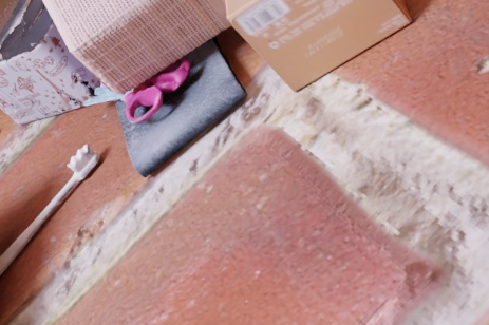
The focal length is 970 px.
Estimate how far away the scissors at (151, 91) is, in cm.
76.2
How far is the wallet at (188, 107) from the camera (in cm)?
73.1
